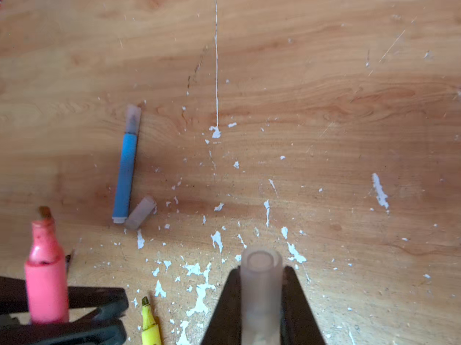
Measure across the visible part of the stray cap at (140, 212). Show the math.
Physical size ≈ 4.1 cm
Edge pixels: (127, 228), (153, 199)
Size in pixels = √((153 - 127)² + (228 - 199)²) = 39 px
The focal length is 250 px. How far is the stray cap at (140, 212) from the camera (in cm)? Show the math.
Distance from the camera = focal length · physical size / size in pixels = 250 · 4.1 / 39 = 26.3 cm
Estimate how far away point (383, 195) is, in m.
0.21
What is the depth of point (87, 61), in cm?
38.9
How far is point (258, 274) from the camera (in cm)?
8.1
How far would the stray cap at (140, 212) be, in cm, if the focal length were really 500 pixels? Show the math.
Distance from the camera = focal length · physical size / size in pixels = 500 · 4.1 / 39 = 52.6 cm
